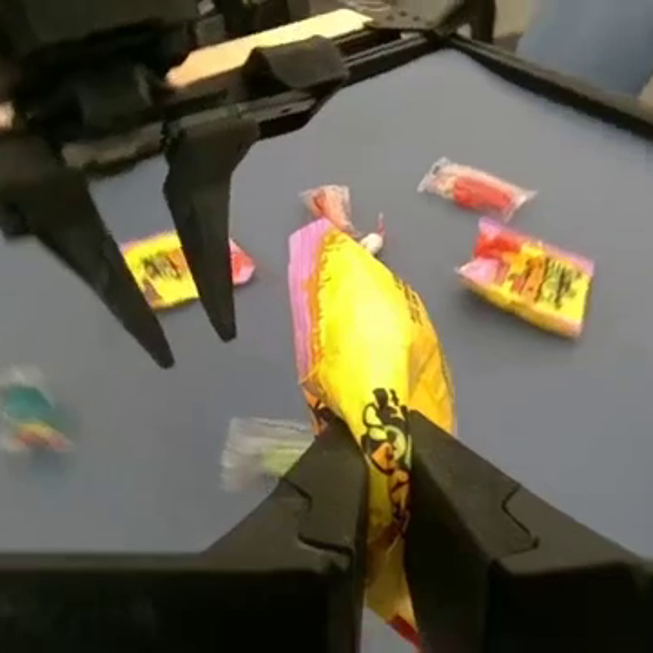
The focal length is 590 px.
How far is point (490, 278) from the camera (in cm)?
34.0
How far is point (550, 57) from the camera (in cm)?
125.0
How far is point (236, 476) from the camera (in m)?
0.267
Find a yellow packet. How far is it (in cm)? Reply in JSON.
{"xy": [369, 352], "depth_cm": 10.6}
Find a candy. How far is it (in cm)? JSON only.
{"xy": [526, 274], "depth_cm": 34.2}
